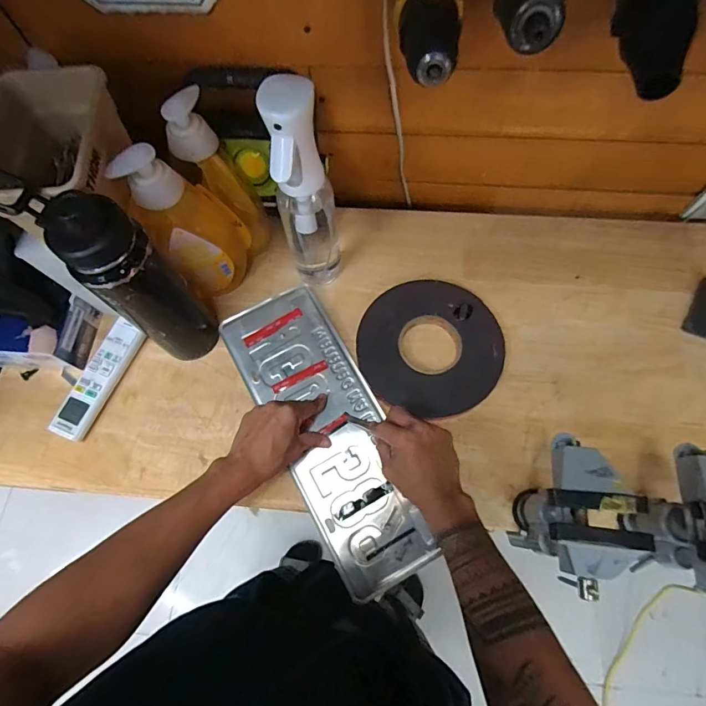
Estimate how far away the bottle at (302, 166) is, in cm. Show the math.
Opposite edges: (281, 73), (318, 284)
Real size ~ 25.2 cm
Size in pixels = sqrt((318 - 281)**2 + (284 - 73)**2) = 214 px
Focal length ~ 420 px
Depth = focal length * real size / size in pixels = 420 * 25.2 / 214 = 49.5 cm
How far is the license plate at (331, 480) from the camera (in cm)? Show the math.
Opposite edges: (264, 301), (404, 581)
Real size ~ 39.6 cm
Size in pixels = sqrt((404 - 264)**2 + (581 - 301)**2) = 313 px
Depth = focal length * real size / size in pixels = 420 * 39.6 / 313 = 53.1 cm
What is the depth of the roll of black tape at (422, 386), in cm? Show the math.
Opposite edges: (355, 349), (505, 349)
Real size ~ 20.1 cm
Size in pixels = 505 - 355 = 150 px
Depth = focal length * real size / size in pixels = 420 * 20.1 / 150 = 56.3 cm
